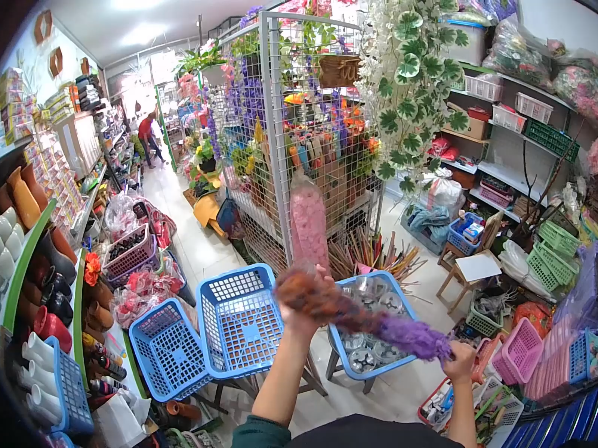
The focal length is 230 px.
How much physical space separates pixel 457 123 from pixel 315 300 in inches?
26.78

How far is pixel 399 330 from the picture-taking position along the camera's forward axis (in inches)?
13.25

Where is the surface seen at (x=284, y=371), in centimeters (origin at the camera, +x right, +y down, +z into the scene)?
(-3.2, 26.6, 35.1)

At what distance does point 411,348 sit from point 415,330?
0.04 metres

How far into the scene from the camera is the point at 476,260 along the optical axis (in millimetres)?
1293

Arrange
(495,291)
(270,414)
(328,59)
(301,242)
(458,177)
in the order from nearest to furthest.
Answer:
1. (270,414)
2. (328,59)
3. (301,242)
4. (495,291)
5. (458,177)

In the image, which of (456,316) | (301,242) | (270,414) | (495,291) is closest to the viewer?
(270,414)

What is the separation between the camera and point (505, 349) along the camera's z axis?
696 mm

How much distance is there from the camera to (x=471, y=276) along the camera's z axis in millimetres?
1186

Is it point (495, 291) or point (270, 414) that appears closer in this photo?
point (270, 414)

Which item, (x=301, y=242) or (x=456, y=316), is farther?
(x=456, y=316)

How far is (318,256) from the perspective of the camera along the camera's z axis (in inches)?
41.48

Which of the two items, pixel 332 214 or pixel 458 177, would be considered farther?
pixel 458 177

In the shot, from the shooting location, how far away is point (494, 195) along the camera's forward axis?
67.15 inches

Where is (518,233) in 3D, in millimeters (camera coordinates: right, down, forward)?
(1959, 92, 1347)

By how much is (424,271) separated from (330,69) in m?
1.90

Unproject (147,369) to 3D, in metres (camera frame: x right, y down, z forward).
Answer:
(-0.628, 0.579, 0.631)

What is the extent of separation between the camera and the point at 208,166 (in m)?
2.12

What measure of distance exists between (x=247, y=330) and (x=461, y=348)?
72.5cm

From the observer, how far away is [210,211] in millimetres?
2303

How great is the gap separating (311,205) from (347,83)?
1.786 ft

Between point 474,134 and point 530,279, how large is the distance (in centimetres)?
139.5

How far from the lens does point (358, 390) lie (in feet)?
3.67
